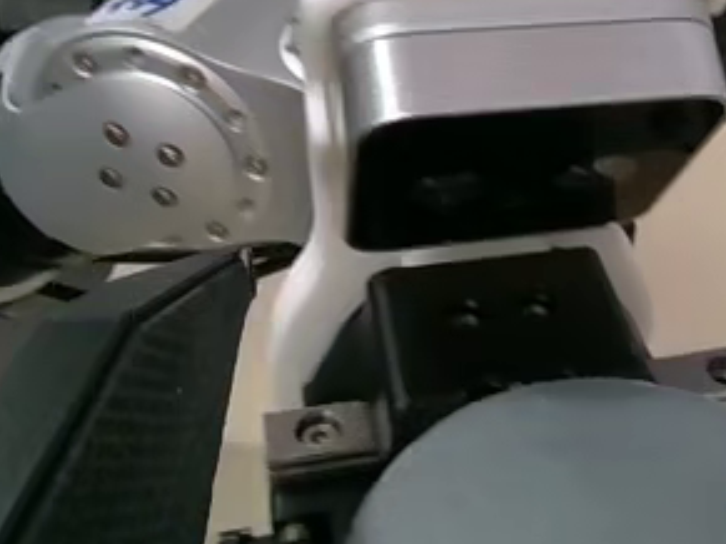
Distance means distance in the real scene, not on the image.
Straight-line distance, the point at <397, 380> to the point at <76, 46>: 10cm.
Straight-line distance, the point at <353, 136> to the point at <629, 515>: 4cm.
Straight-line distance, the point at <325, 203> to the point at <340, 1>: 4cm.
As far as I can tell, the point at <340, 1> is 10cm from the camera.
